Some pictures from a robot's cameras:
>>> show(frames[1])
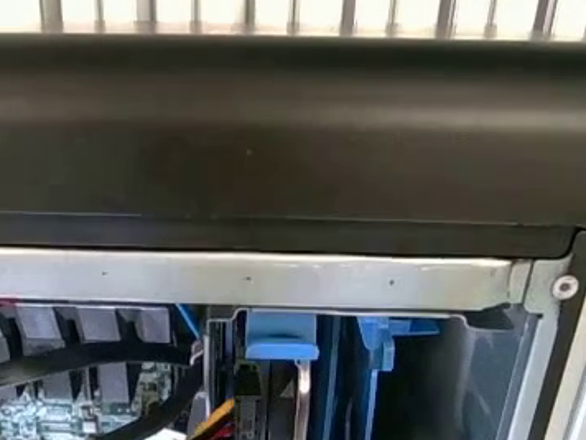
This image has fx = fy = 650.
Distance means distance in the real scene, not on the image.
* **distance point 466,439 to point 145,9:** 20.5 centimeters.
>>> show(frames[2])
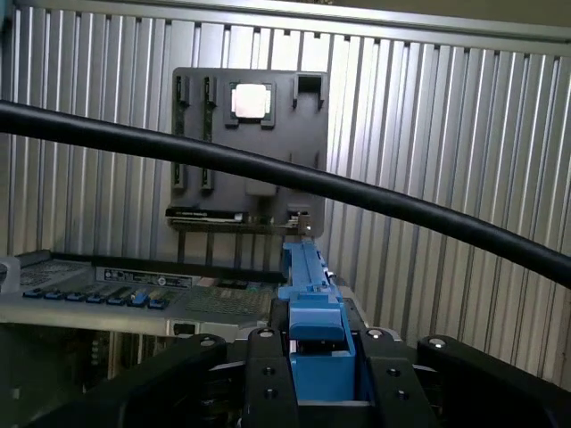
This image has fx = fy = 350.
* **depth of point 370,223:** 47.5 centimeters.
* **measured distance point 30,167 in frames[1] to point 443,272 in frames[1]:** 8.0 centimeters.
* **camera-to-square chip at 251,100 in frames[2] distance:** 44.4 centimeters.
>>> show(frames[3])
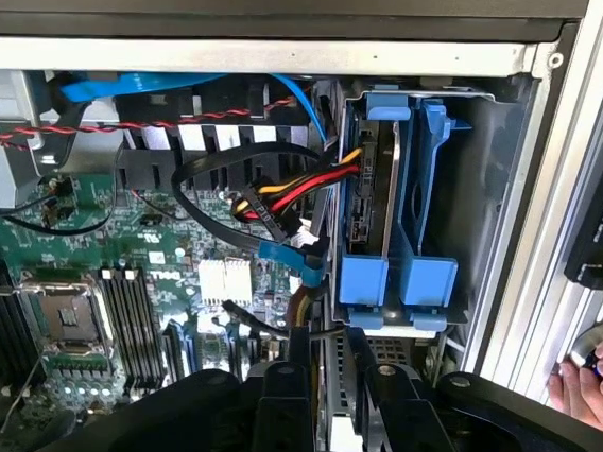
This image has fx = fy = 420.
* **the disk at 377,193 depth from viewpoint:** 18.6 centimeters.
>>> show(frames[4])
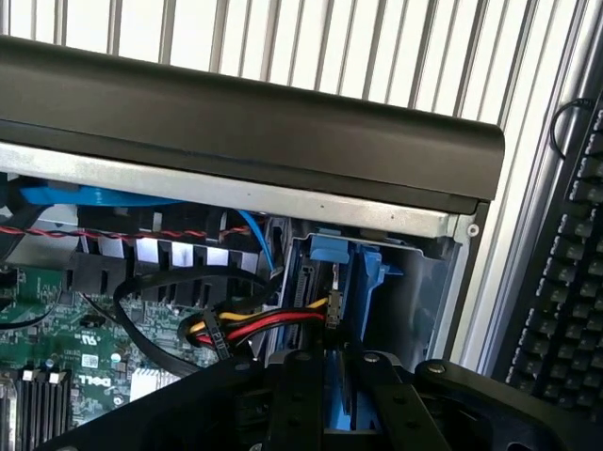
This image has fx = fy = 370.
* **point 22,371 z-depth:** 29.2 centimeters.
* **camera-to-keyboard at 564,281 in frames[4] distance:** 30.1 centimeters.
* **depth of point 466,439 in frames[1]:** 18.0 centimeters.
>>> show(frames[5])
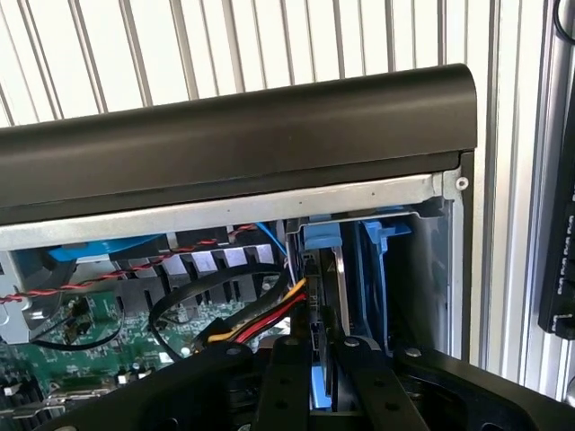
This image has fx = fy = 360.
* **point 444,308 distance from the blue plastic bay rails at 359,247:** 5.3 centimeters.
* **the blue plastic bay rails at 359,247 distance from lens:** 19.7 centimeters.
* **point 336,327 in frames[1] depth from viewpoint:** 19.0 centimeters.
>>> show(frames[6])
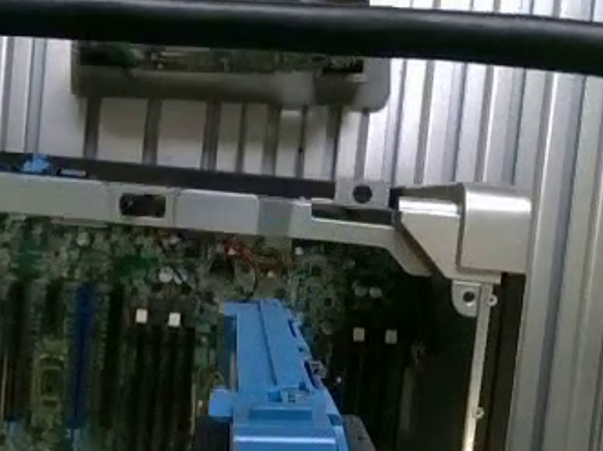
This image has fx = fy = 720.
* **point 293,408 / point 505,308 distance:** 21.2 centimeters.
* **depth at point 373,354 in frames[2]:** 10.0 centimeters.
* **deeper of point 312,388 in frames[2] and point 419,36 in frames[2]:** Point 419,36 in frames[2].
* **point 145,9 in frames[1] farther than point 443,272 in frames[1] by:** 14.4 centimeters.
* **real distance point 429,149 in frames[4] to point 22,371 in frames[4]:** 34.2 centimeters.
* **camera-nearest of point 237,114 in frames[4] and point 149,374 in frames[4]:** Point 237,114 in frames[4].
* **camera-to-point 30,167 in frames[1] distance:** 11.5 centimeters.
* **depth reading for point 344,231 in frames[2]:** 47.6 centimeters.
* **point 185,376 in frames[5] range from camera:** 8.9 centimeters.
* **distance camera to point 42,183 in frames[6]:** 29.9 centimeters.
